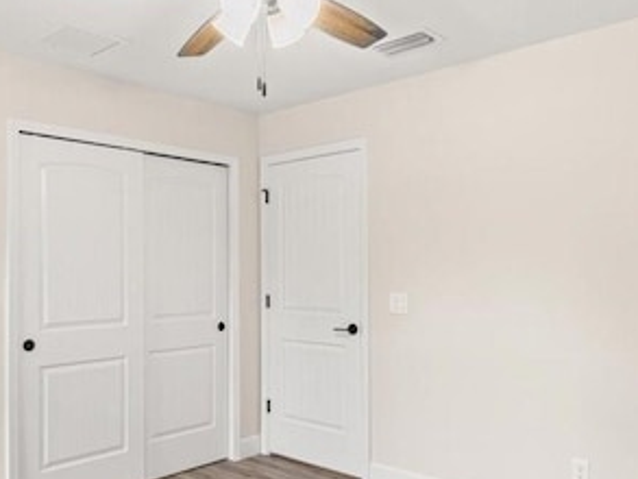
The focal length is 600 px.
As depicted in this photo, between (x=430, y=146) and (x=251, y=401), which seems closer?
(x=430, y=146)

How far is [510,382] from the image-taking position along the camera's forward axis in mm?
3203

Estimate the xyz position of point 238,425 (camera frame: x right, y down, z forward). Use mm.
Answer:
(-587, 1346, 4190)

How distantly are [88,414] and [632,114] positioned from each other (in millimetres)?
3259

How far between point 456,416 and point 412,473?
1.54ft

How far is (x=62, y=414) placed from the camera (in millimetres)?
3251

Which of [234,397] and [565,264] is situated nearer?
[565,264]

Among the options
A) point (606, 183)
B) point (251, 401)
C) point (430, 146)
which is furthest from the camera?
point (251, 401)

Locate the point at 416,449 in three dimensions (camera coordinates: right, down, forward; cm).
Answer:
(57, 126, 352)

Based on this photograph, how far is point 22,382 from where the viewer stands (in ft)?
10.2

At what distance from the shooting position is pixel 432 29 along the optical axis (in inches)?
117

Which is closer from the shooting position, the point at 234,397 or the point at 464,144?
the point at 464,144

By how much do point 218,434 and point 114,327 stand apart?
1.18m

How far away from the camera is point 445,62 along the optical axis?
3.46m

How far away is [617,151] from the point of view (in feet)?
9.64

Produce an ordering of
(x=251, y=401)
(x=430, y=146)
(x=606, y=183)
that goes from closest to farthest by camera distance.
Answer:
1. (x=606, y=183)
2. (x=430, y=146)
3. (x=251, y=401)

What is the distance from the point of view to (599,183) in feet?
9.78

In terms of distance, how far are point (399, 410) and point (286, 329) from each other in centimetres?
104

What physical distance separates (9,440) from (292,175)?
96.0 inches

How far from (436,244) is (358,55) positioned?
1152 mm

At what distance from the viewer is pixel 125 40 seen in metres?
3.01

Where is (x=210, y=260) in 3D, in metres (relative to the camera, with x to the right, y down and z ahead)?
(-0.78, 0.16, 4.17)

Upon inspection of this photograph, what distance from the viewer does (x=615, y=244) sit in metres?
2.92
